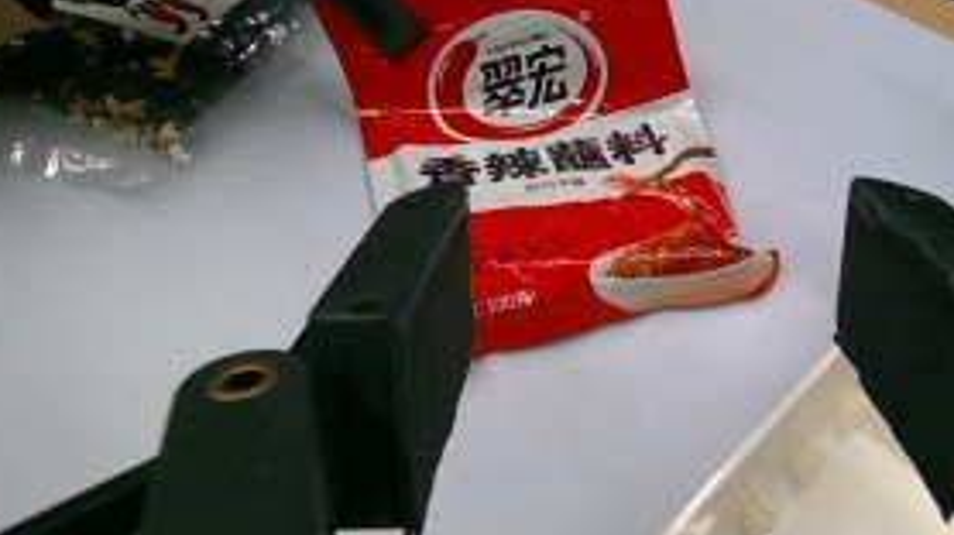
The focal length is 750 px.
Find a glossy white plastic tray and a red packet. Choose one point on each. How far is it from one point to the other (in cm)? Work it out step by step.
Glossy white plastic tray: pixel (815, 516), depth ≈ 22.9 cm
Red packet: pixel (537, 104), depth ≈ 36.7 cm
Offset across the image ≈ 17.1 cm
Depth offset = 36.7 − 22.9 = 13.8 cm
Straight-line distance = √(offset across the image² + depth offset²) = √(17.1² + 13.8²) = 22.0 cm
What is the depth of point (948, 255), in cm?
7.7
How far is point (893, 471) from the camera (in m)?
0.24
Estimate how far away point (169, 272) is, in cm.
29.9
